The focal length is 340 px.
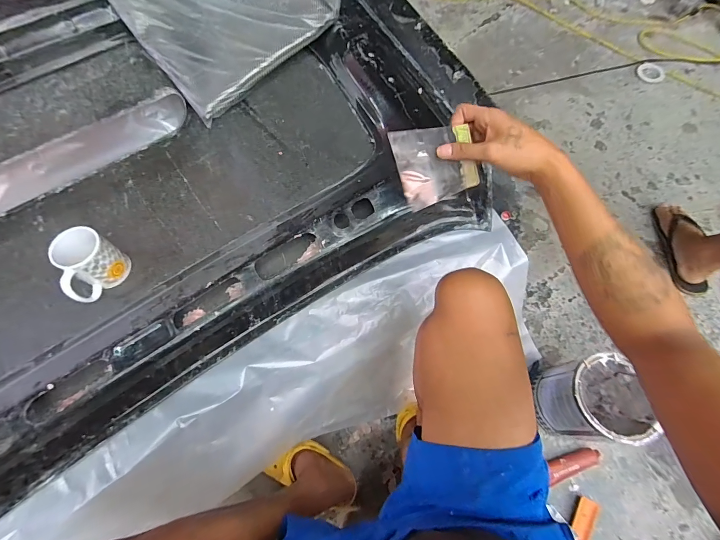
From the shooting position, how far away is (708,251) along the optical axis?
87.8cm

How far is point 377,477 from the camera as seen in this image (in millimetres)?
756

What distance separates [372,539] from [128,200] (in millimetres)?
769

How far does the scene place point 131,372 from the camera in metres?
0.554

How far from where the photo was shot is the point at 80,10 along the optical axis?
2.263ft

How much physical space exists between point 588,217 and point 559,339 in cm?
59.8

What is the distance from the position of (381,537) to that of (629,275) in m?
0.453

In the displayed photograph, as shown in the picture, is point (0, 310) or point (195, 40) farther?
point (195, 40)

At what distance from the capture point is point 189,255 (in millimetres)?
676

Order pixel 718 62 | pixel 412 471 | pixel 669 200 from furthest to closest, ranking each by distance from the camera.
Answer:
pixel 718 62, pixel 669 200, pixel 412 471

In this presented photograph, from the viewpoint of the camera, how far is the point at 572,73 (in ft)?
4.135

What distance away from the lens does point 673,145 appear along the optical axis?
1.108 meters

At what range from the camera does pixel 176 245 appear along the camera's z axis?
26.91 inches

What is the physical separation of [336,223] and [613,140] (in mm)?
1043

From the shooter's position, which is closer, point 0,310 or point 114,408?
point 114,408

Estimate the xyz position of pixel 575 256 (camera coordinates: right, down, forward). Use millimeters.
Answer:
(260, -16, 413)

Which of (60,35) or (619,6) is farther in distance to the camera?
(619,6)

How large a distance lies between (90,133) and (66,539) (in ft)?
2.526

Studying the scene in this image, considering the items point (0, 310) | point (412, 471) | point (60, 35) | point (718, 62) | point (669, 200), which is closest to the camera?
point (412, 471)

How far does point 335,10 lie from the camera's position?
0.737m

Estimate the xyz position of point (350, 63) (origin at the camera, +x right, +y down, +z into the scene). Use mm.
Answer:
(-22, -459, 759)

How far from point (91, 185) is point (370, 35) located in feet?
2.270

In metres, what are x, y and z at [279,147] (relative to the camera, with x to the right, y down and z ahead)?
(-0.177, -0.268, 0.745)
